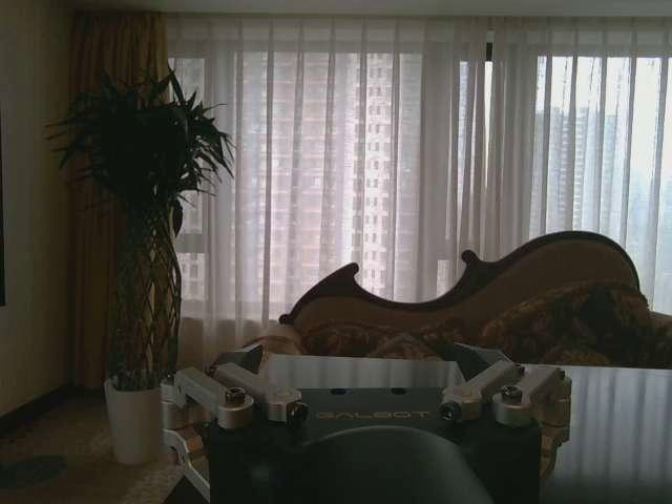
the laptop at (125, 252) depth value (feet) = laptop not found
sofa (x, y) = (505, 303)
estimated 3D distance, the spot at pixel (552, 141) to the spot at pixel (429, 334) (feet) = 5.1
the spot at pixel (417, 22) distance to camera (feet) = 8.0
